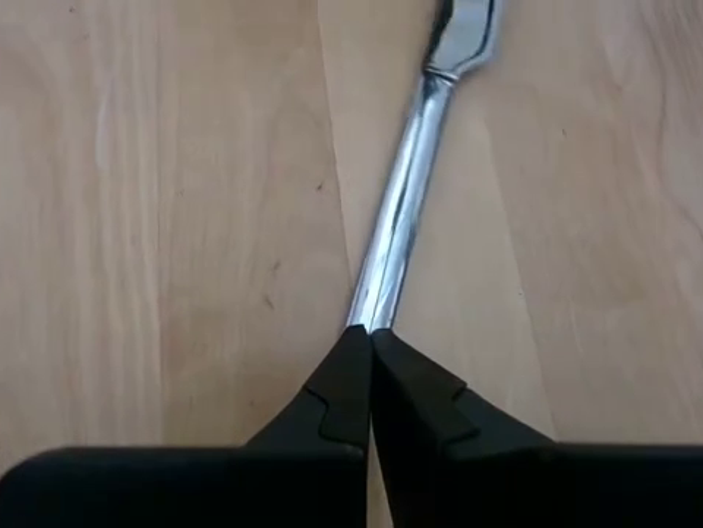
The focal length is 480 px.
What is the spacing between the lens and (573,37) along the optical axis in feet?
0.523

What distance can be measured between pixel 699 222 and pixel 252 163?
0.132 m

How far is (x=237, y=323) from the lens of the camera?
113 millimetres

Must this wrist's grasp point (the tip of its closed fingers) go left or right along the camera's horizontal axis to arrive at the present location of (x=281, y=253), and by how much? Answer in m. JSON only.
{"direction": "left", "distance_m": 0.021}

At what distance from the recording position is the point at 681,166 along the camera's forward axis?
15.1cm

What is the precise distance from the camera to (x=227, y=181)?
12.3 centimetres

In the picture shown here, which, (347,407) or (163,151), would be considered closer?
(347,407)

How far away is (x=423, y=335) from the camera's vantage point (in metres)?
0.120

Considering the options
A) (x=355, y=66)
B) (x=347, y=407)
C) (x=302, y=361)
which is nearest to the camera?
(x=347, y=407)

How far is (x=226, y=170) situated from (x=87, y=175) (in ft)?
0.115

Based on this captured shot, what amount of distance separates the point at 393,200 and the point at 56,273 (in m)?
0.085

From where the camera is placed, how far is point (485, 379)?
0.120 m

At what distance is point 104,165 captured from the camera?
0.118 m

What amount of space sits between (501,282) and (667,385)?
0.051 meters

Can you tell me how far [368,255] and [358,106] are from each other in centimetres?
4.6

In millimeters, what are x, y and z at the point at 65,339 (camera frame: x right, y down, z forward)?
(-66, 17, 104)

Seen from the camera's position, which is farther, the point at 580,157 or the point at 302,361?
the point at 580,157

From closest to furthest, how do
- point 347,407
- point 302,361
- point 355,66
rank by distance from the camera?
point 347,407 → point 302,361 → point 355,66

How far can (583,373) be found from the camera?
0.125 m

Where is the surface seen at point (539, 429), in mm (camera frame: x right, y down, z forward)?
(46, 40, 119)

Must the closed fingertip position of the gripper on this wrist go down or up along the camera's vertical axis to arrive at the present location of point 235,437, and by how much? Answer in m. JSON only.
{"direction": "down", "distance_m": 0.020}

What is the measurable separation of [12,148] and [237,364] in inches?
3.14

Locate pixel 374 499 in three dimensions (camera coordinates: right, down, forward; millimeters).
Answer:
(5, 53, 107)

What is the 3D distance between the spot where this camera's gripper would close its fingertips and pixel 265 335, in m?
0.024

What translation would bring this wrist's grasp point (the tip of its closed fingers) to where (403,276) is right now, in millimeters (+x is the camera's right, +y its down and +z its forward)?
(9, -16, 12)

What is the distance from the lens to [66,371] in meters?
0.102

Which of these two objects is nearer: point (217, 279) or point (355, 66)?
point (217, 279)
